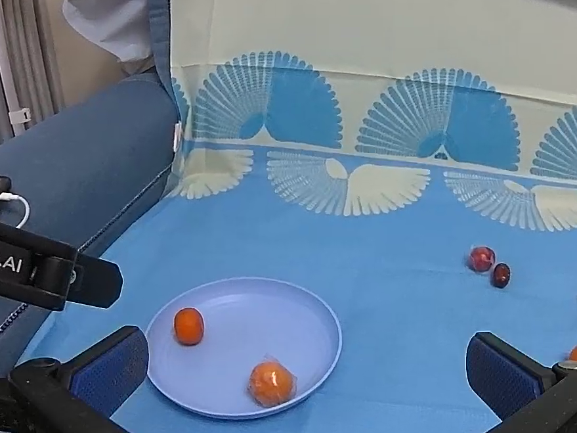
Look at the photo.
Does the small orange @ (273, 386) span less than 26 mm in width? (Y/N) N.
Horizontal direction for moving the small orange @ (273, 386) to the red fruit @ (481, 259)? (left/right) Right.
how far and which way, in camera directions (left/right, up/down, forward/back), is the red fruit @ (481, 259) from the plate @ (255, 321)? Right by 273 mm, up by 60 mm, forward by 63 mm.
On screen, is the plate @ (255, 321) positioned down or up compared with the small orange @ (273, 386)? Up.
